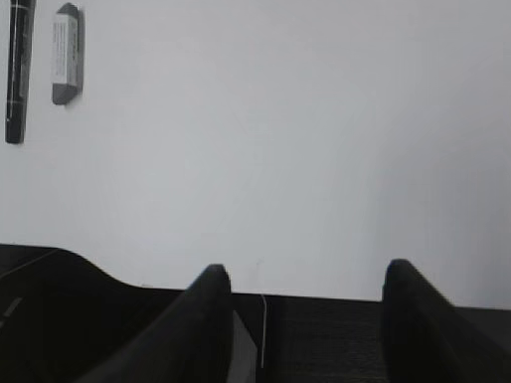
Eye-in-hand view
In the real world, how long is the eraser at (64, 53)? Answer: The maximum extent of the eraser at (64, 53) is roughly 6 cm.
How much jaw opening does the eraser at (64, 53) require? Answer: The width across the eraser at (64, 53) works out to 2 cm.
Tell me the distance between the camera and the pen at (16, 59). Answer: In this image, the depth of the pen at (16, 59) is roughly 32 cm.
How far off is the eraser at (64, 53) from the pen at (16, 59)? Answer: The eraser at (64, 53) lies at a distance from the pen at (16, 59) of about 3 cm.
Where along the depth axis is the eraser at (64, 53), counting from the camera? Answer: Relative to the camera, the eraser at (64, 53) sits at a depth of 31 cm.
